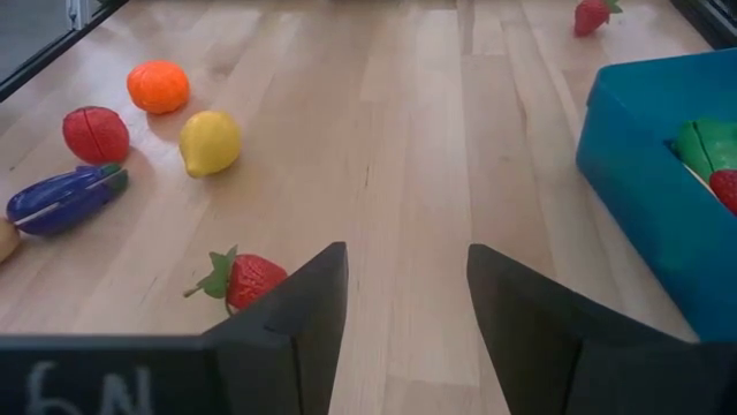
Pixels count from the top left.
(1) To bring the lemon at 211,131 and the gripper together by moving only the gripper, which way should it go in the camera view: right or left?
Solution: Left
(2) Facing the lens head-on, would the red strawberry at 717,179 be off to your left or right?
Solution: Left
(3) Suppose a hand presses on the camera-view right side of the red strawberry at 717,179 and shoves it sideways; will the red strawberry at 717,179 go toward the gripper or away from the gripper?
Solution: Toward the gripper
